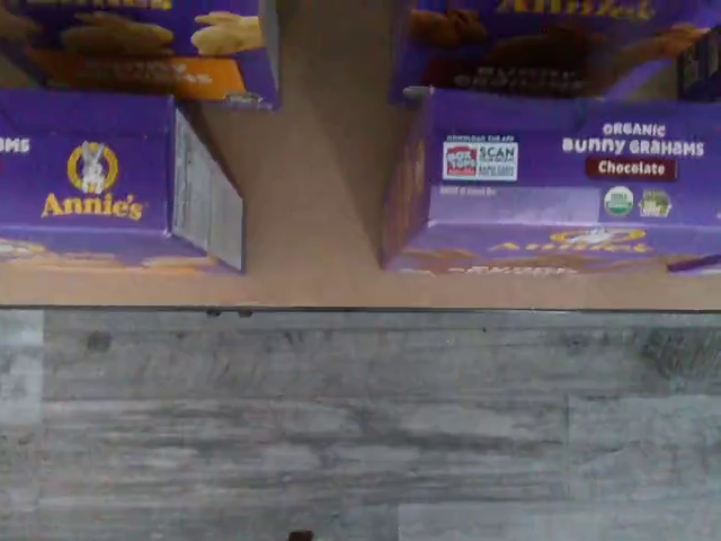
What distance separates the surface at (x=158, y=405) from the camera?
0.478 m

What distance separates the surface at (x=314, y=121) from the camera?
0.427 m

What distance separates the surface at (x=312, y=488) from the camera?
0.481 m

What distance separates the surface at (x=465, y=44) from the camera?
0.332 m

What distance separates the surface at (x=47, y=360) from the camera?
0.476 m

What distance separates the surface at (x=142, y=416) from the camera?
0.477 m

